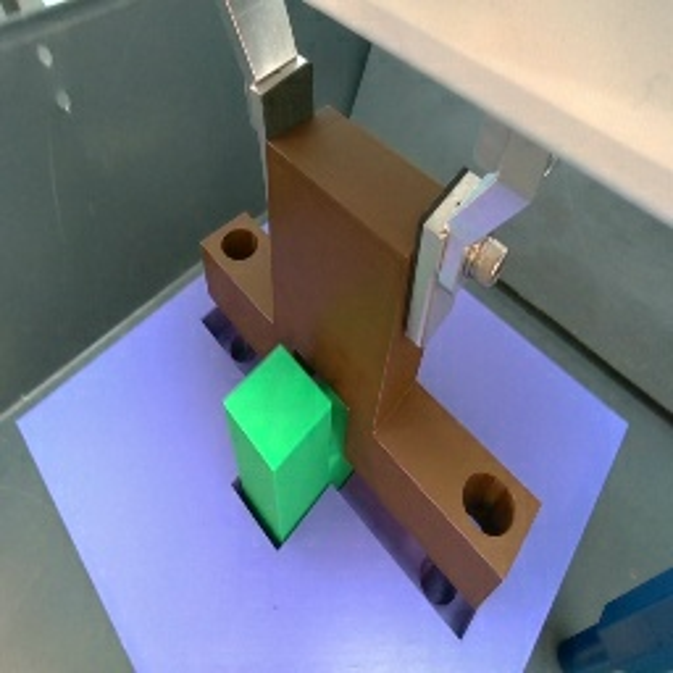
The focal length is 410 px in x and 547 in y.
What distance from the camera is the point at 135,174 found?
0.940ft

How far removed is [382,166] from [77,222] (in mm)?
228

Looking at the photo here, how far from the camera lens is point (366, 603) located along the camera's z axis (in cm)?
17.3

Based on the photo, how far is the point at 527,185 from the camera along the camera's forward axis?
0.294ft

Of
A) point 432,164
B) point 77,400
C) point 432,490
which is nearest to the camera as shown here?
point 432,490

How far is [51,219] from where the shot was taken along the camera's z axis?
0.257 metres

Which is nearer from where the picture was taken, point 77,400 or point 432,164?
point 77,400

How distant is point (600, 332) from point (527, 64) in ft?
0.955

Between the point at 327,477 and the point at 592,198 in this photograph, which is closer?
the point at 327,477

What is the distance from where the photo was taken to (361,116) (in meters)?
0.399

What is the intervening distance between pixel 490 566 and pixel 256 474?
90mm

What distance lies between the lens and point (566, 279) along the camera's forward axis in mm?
312

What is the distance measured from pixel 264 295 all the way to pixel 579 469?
17.2 cm

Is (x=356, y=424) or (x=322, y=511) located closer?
(x=356, y=424)

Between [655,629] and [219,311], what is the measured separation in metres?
0.235

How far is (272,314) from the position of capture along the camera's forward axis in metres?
0.192

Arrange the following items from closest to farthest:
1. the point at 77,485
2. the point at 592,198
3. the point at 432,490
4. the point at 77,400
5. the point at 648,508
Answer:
the point at 432,490 → the point at 77,485 → the point at 77,400 → the point at 648,508 → the point at 592,198

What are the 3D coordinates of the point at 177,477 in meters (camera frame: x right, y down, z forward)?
(-0.073, 0.051, 0.196)

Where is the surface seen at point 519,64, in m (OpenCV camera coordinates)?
(0.031, -0.034, 0.067)

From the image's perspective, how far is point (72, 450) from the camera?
0.200m

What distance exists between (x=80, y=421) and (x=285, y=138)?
0.156 meters

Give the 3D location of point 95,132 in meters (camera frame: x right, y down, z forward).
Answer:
(-0.150, -0.098, 0.262)

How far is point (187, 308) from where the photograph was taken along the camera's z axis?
247mm
